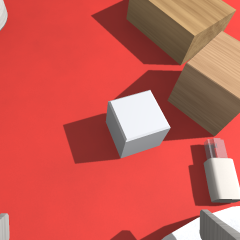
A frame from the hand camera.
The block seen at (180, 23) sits 19.6 cm from the camera.
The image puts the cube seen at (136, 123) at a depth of 15.1 cm.
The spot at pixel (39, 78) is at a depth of 19.7 cm.
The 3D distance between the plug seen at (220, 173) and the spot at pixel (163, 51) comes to 12.1 cm.
